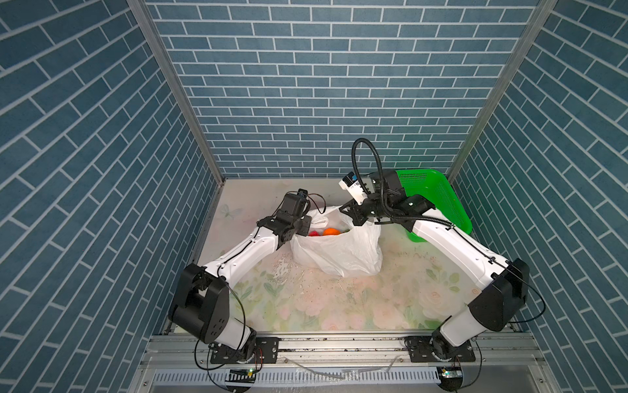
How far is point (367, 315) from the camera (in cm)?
82.6
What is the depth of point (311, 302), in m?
0.849
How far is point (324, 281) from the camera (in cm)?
90.2
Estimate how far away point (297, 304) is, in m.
0.851
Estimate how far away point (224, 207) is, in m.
1.128
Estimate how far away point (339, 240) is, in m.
0.818
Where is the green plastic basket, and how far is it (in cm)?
(452, 208), 104.3 cm
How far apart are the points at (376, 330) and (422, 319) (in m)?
0.161
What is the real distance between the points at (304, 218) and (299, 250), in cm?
11.2
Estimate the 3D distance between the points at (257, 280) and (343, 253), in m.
0.343
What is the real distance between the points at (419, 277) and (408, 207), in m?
0.475
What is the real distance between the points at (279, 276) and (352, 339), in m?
0.336
